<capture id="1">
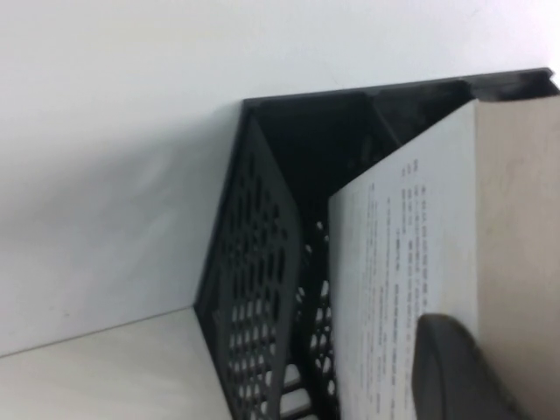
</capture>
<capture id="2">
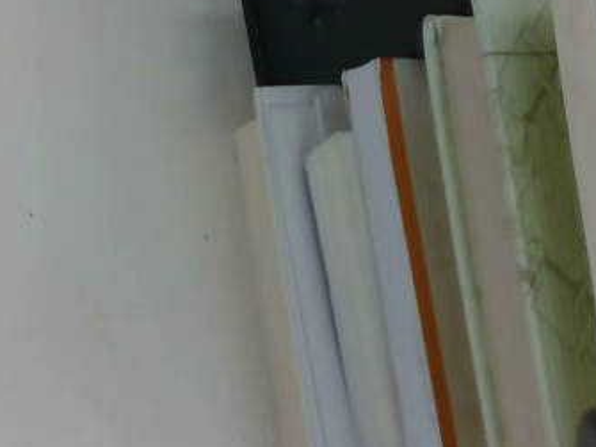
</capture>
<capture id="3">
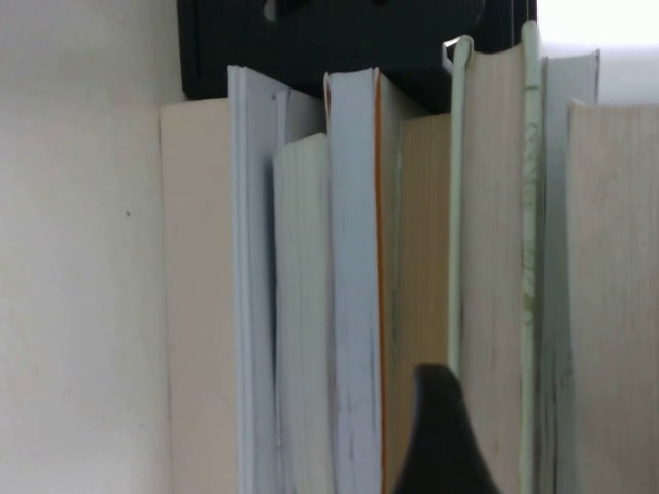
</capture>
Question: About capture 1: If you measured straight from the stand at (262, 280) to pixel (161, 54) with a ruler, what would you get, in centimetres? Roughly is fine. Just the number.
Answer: 15

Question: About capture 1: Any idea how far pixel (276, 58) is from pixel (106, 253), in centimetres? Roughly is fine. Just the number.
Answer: 20

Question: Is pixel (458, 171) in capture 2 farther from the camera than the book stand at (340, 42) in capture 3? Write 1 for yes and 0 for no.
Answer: 1

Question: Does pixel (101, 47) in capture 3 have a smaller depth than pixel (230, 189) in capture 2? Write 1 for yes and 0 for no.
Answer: 1

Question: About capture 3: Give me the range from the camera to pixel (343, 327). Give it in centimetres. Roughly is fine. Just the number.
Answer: 18

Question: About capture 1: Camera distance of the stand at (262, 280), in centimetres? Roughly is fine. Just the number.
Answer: 33

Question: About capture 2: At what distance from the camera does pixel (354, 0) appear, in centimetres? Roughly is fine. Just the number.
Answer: 33

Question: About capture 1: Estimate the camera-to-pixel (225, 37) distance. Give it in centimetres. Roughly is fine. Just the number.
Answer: 26

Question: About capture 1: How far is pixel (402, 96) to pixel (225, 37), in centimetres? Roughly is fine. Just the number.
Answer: 14

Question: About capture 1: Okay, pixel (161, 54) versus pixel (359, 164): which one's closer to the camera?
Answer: pixel (161, 54)

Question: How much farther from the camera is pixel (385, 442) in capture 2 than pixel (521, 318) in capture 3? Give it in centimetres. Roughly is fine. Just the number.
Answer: 14

